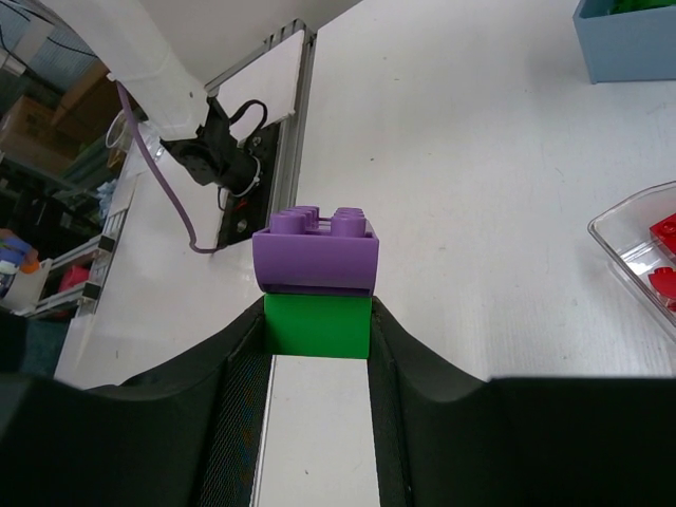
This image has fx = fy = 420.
[INFO] the green plastic brick at 318,326 longest visible dimension: 3.0 centimetres
[INFO] estimated 3D distance, the green plastic brick at 318,326 to the light blue bin at 630,47: 33.9 centimetres
[INFO] nearer to lens (the light blue bin / the purple plastic brick at 308,254): the purple plastic brick
